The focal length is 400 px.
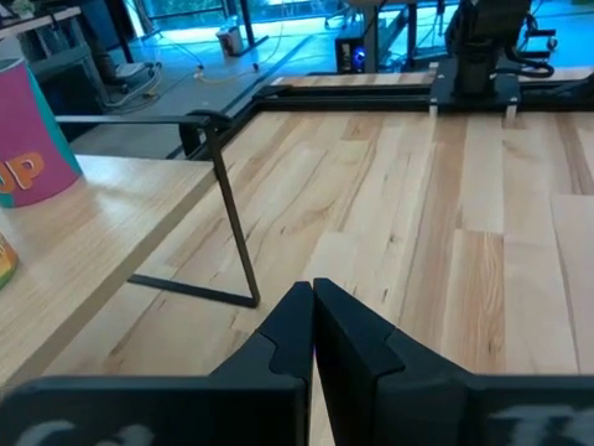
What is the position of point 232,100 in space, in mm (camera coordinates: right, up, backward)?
(-531, 988, -3233)

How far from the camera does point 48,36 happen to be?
3.332 metres

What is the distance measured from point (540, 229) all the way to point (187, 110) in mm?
3171

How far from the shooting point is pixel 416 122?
62.8cm

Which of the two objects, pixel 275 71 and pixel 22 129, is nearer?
pixel 22 129

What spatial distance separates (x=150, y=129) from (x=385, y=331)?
3229mm

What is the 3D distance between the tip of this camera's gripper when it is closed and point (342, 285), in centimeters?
26.7

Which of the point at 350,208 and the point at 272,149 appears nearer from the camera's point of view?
the point at 350,208

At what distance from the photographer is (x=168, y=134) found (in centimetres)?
286.7

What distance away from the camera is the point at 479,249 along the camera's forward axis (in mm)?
388

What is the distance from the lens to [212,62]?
4226 millimetres

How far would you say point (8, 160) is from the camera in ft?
0.809

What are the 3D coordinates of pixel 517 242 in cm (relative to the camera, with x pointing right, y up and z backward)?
(20.8, -1.8, -39.0)

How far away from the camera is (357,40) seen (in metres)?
2.508

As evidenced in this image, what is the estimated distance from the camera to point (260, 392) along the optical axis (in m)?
0.035

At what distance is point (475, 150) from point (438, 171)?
7.2cm

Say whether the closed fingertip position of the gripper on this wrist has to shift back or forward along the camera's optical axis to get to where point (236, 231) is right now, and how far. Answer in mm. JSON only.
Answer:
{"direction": "forward", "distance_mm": 201}

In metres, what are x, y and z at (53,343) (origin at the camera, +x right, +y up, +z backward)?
(-0.107, -0.053, -0.168)

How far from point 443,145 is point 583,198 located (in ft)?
0.590

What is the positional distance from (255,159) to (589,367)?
45.6cm

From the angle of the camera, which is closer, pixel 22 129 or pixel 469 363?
pixel 22 129

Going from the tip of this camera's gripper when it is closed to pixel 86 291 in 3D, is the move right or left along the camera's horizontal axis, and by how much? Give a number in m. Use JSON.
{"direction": "left", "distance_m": 0.105}

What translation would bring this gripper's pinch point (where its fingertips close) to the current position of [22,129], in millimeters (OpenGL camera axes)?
(-179, 80, -135)

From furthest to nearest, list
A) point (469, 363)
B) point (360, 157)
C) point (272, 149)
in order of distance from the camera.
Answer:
point (272, 149)
point (360, 157)
point (469, 363)

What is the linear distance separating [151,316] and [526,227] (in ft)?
1.226

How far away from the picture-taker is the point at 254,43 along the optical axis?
14.834 ft

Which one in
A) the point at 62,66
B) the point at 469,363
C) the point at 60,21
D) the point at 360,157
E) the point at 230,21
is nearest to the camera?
the point at 469,363
